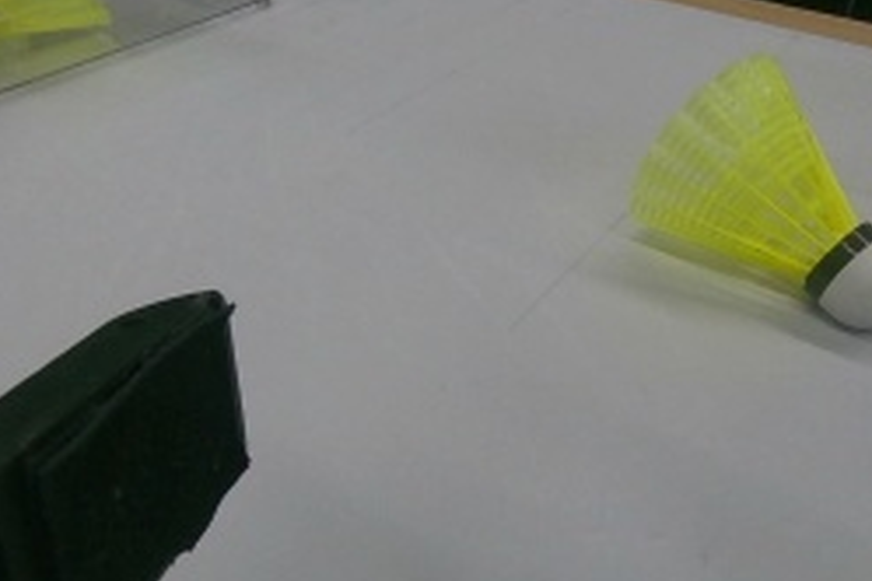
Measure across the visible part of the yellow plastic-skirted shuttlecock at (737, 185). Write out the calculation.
Real size ≈ 6.8 cm
Edges: (686, 110), (820, 307)
Size in pixels = √((820 - 686)² + (307 - 110)²) = 238 px
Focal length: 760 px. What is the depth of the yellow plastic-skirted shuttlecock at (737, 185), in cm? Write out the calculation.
Depth = focal length · real size / size in pixels = 760 · 6.8 / 238 = 21.7 cm
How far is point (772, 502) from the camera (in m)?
0.174
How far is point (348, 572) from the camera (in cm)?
15.7
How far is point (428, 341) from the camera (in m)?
0.212
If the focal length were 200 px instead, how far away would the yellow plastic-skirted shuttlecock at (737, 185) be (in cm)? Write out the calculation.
Depth = focal length · real size / size in pixels = 200 · 6.8 / 238 = 5.7 cm
